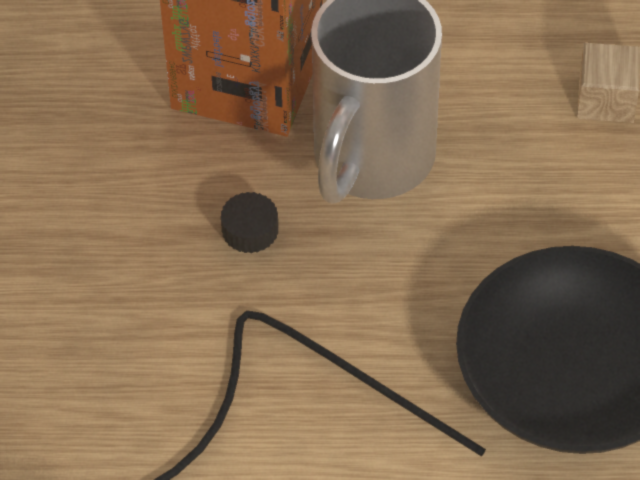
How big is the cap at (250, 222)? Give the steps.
True size: about 3.4 cm
Endpoints: (250, 192), (250, 252)
Size in the image = 252 - 192 = 60 px
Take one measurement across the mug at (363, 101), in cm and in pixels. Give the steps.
True size: about 6.7 cm
Endpoints: (313, 101), (438, 101)
Size in the image = 438 - 313 = 125 px
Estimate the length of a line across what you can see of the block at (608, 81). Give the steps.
True size: about 4.3 cm
Endpoints: (606, 120), (611, 44)
Size in the image = sqrt((611 - 606)^2 + (120 - 44)^2) = 76 px
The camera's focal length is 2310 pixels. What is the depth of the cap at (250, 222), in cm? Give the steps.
Depth = focal length * true size / size in the image = 2310 * 3.4 / 60 = 130.9 cm
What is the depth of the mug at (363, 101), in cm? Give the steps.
Depth = focal length * true size / size in the image = 2310 * 6.7 / 125 = 123.8 cm
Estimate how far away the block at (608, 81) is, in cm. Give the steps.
Depth = focal length * true size / size in the image = 2310 * 4.3 / 76 = 130.7 cm
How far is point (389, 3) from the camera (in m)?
1.24
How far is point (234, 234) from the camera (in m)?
1.25
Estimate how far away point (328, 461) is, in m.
1.18
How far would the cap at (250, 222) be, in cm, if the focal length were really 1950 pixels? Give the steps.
Depth = focal length * true size / size in the image = 1950 * 3.4 / 60 = 110.5 cm
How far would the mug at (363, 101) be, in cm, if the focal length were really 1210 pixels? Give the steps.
Depth = focal length * true size / size in the image = 1210 * 6.7 / 125 = 64.9 cm
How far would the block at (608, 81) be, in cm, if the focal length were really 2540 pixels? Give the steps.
Depth = focal length * true size / size in the image = 2540 * 4.3 / 76 = 143.7 cm
